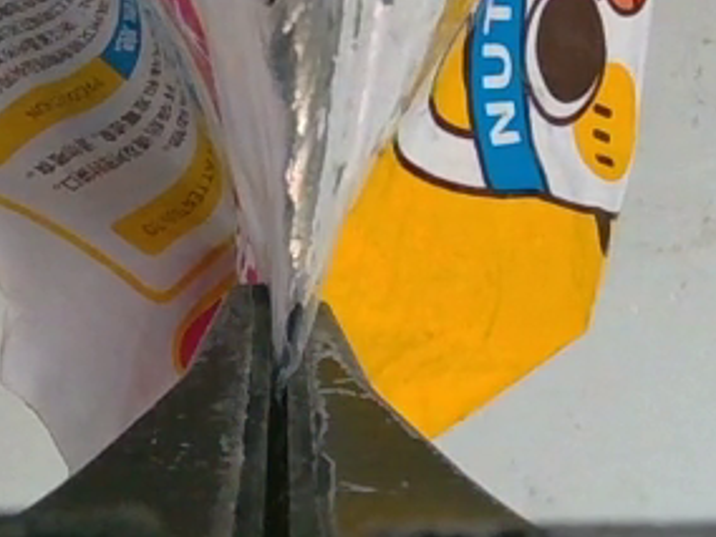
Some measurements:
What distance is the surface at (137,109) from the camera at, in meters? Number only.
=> 0.178
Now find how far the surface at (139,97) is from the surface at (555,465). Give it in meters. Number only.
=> 0.257
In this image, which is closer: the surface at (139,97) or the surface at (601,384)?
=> surface at (139,97)
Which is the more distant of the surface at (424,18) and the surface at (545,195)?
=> surface at (545,195)
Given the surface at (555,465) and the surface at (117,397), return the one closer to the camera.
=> surface at (117,397)
